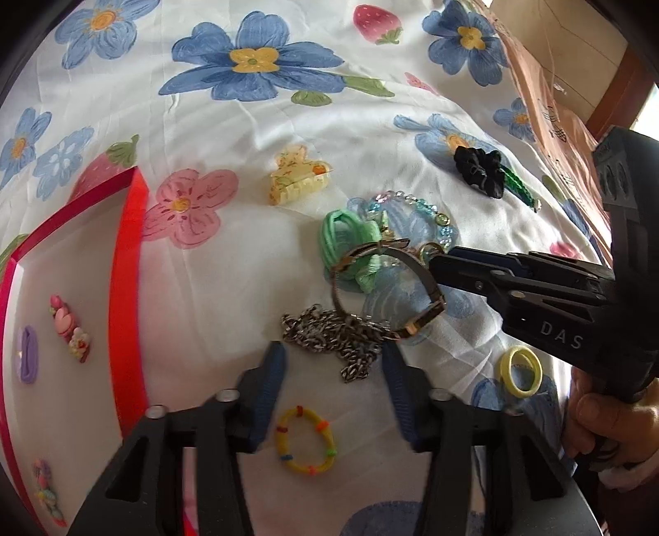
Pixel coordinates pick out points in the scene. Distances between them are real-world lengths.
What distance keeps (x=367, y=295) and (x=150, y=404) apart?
13.7cm

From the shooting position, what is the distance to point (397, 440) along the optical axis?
0.341 ft

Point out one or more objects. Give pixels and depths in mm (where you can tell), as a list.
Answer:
- pink clip [70,334]
- yellow beaded ring [304,439]
- red tray [127,297]: 104 mm
- purple hair tie [26,354]
- metal watch [391,284]: 153 mm
- silver chain [333,338]

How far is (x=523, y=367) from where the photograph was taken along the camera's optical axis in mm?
132

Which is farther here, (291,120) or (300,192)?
(291,120)

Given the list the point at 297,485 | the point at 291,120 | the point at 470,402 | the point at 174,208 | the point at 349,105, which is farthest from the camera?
the point at 349,105

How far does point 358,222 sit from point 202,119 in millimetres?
198

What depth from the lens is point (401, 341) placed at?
13.6cm

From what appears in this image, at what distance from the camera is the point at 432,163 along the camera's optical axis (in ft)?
0.693

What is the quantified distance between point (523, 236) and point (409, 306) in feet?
0.563

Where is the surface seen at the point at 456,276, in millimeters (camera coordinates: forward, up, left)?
(137, 4, -72)

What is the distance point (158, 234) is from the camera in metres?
0.142

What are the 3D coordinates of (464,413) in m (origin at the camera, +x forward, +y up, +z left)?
(0.064, -0.041, -0.041)

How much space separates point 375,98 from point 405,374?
13.59 inches

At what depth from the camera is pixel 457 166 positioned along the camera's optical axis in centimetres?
21.4

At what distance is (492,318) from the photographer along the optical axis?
0.150 m

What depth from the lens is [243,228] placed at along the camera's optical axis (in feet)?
0.503

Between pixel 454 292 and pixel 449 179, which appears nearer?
pixel 454 292
